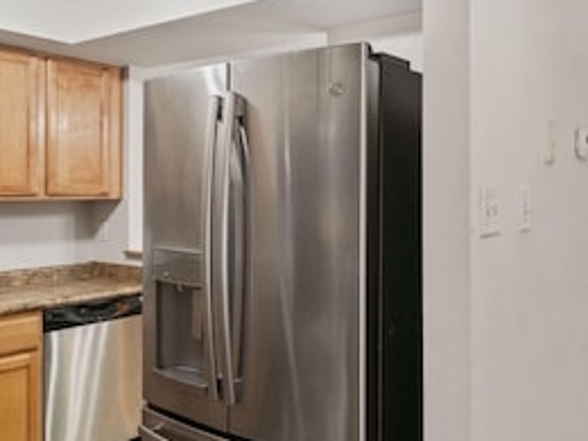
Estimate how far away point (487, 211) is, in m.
1.62
